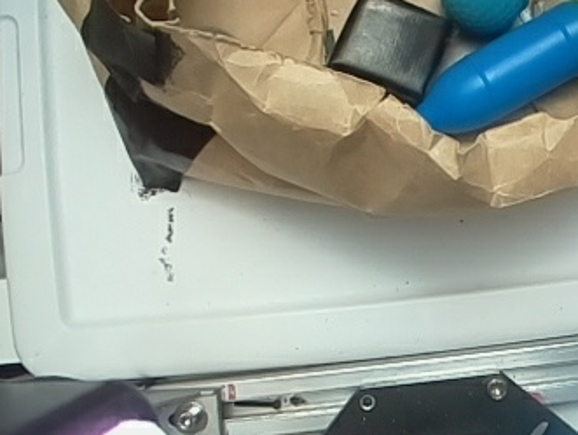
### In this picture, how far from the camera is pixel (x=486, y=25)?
I'd estimate 26.9 centimeters.

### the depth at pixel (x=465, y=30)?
27.8 centimeters or so.

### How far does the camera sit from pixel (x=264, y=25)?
29.8 centimeters.

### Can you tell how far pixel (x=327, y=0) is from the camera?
About 29.5 centimeters from the camera.

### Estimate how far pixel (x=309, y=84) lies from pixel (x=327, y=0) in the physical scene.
My estimate is 11.7 centimeters.

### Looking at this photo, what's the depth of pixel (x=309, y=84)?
About 19.8 centimeters.

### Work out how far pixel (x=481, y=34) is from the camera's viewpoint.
I'd say 27.4 centimeters.

